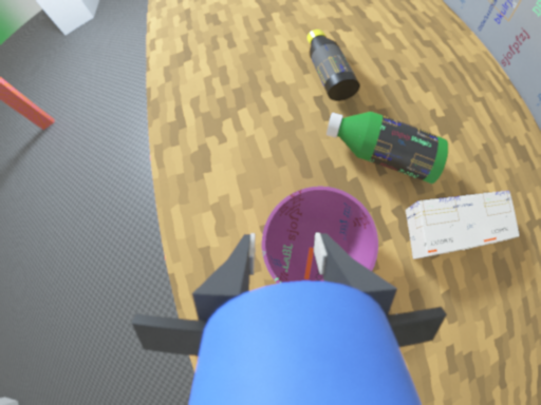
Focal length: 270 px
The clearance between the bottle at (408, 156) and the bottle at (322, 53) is 1.6 inches.
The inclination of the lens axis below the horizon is 73 degrees.
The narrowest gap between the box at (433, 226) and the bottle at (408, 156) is 1.0 inches.
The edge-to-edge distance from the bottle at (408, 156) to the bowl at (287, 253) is 2.4 inches.
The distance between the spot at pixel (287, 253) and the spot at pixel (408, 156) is 7.2 inches.
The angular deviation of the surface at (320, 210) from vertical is 42 degrees.
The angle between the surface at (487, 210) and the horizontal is 0 degrees.
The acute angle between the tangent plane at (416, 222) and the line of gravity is 1 degree.
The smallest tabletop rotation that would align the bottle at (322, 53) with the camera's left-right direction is 77 degrees.
